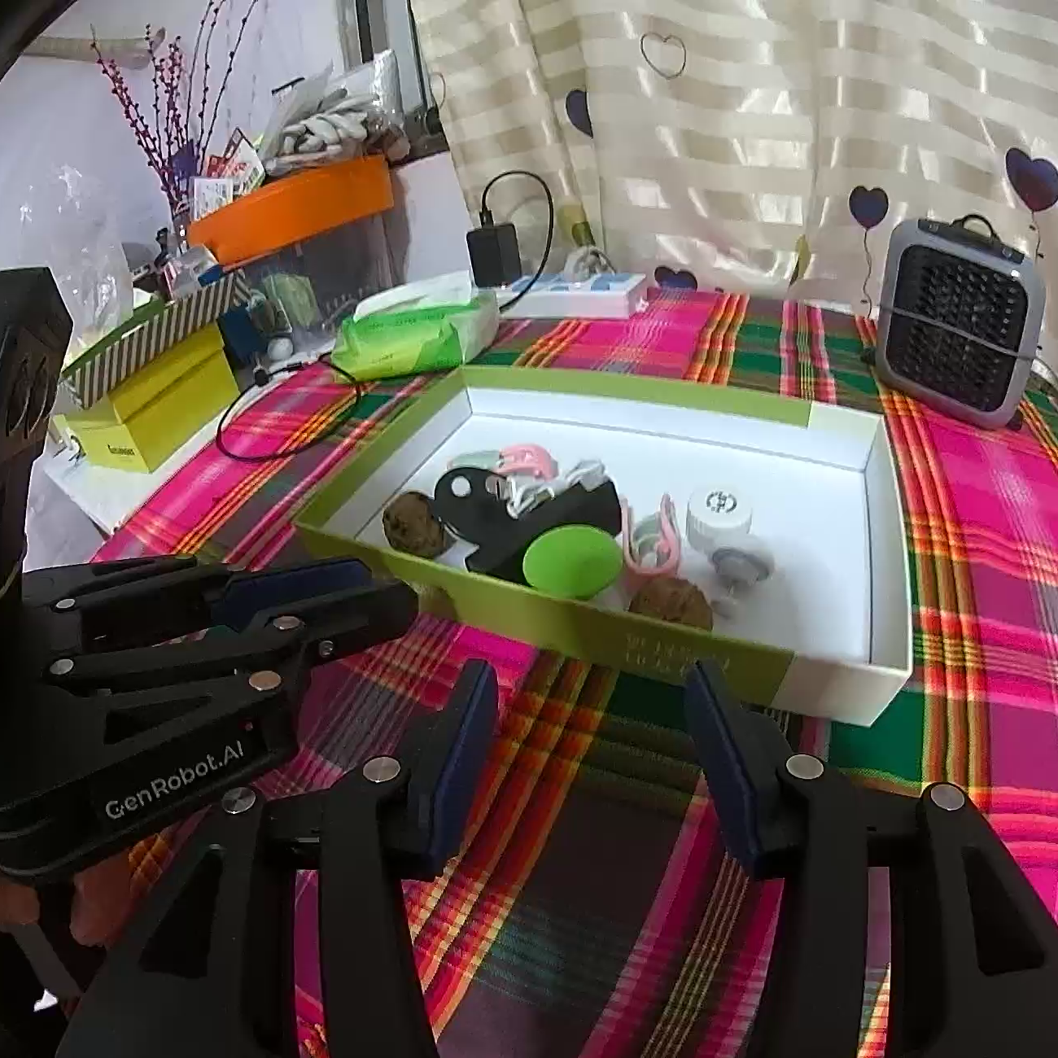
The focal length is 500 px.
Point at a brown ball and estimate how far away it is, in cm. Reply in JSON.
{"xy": [673, 601], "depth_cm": 16.2}
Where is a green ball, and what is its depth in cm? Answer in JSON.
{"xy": [570, 560], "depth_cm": 17.0}
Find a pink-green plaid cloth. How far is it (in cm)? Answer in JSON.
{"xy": [592, 924], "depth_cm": 11.2}
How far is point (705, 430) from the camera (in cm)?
25.4
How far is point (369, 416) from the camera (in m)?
0.333
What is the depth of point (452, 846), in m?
0.071
